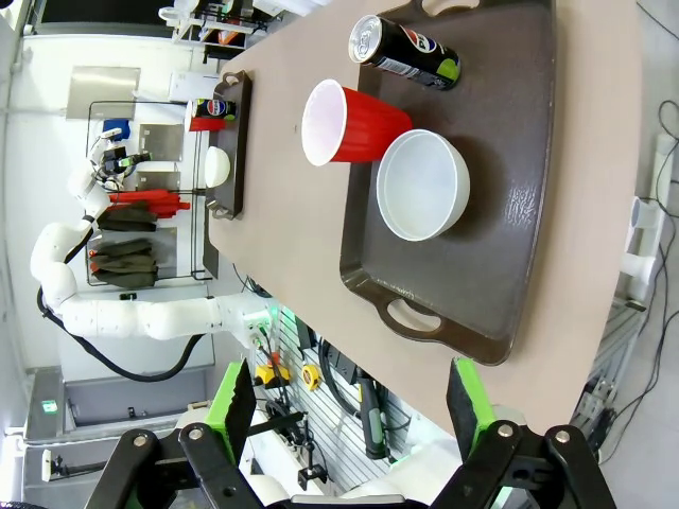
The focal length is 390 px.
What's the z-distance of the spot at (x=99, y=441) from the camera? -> Its depth is about 319.9 cm.
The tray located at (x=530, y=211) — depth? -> Looks like 32.9 cm.
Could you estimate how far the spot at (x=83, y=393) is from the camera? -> Roughly 374.3 cm from the viewpoint.
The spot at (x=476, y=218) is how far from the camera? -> It's roughly 38.2 cm from the lens.
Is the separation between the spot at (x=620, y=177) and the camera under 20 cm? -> no
